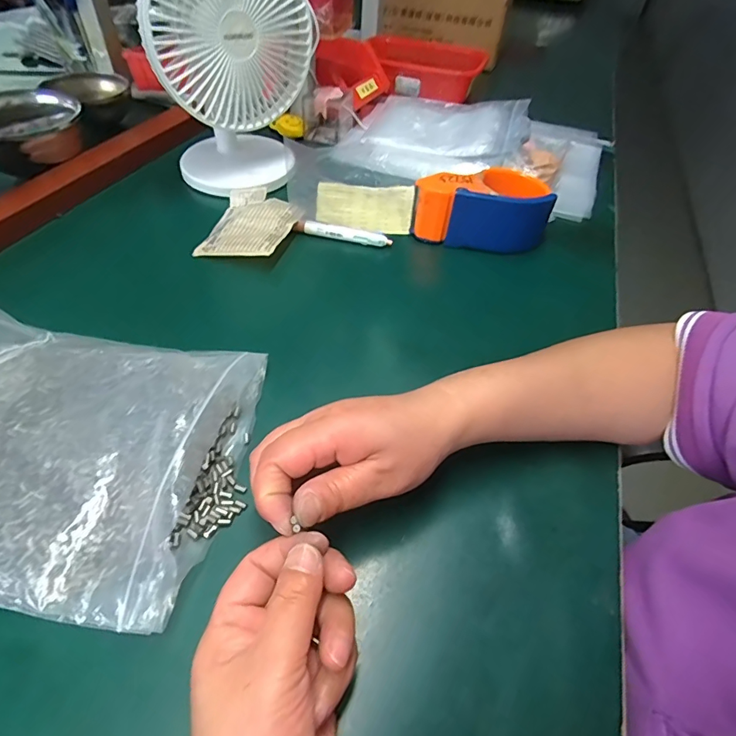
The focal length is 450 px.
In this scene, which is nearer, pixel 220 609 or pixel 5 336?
pixel 220 609

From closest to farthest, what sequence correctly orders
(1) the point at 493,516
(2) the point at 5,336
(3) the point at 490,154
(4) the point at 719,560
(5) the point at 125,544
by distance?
1. (4) the point at 719,560
2. (5) the point at 125,544
3. (1) the point at 493,516
4. (2) the point at 5,336
5. (3) the point at 490,154

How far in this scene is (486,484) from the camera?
11.95 inches

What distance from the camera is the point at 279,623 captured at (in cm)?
18.6

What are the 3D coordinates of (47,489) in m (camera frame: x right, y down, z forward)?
(-0.198, 0.075, 0.280)

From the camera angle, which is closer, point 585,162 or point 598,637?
point 598,637

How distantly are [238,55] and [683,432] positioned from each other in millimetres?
506

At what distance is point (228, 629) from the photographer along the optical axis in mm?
200

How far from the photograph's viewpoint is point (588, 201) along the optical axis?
1.807ft

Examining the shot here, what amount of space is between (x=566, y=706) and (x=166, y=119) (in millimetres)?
685

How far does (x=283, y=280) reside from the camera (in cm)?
49.5

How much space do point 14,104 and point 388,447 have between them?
59.2 cm

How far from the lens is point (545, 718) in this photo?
221 mm

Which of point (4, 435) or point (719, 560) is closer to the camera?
point (719, 560)

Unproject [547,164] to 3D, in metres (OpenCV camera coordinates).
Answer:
(0.214, -0.244, 0.543)

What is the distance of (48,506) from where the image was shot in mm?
272

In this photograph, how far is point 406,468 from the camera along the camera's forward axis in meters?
0.244

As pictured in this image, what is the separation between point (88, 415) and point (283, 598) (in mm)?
211

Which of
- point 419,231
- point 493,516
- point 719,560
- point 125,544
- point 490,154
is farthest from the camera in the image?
point 490,154

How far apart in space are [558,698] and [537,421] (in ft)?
0.479

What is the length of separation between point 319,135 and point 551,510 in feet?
1.959

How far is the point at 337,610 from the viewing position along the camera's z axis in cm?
20.5

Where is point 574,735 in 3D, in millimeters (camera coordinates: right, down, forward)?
(99, 176, 217)
